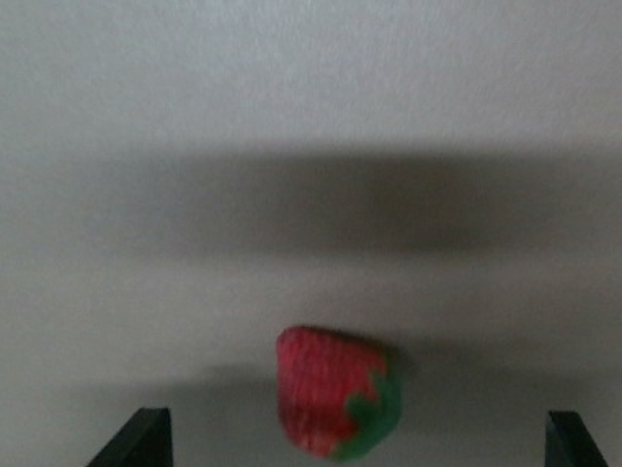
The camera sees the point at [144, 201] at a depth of 17.6cm.
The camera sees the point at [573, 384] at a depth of 17.9cm.
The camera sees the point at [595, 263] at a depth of 17.0cm.
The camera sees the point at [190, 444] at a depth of 19.1cm.
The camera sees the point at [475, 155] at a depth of 16.6cm.
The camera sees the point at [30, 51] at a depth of 16.9cm.
